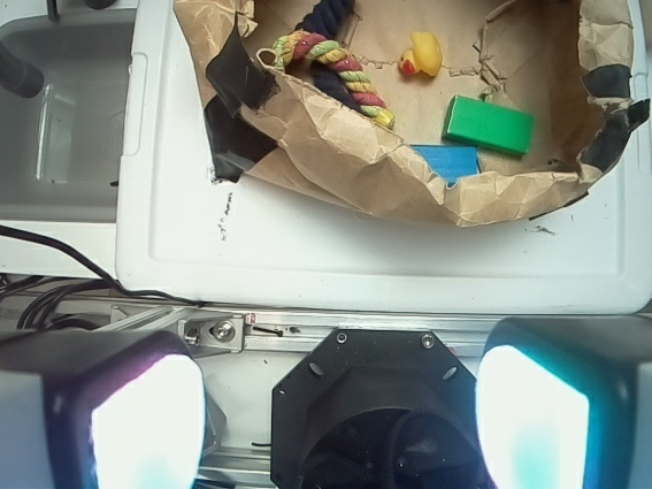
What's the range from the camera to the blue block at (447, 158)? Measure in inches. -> Roughly 10.8 in from the viewpoint.
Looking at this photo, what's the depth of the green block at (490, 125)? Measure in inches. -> That's 10.7 in.
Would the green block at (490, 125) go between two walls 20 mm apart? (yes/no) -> No.
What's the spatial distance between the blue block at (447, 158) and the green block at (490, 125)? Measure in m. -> Looks like 0.039 m.
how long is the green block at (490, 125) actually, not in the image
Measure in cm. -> Estimated 6.4 cm.
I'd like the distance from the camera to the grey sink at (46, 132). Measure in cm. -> It's roughly 34.8 cm from the lens.
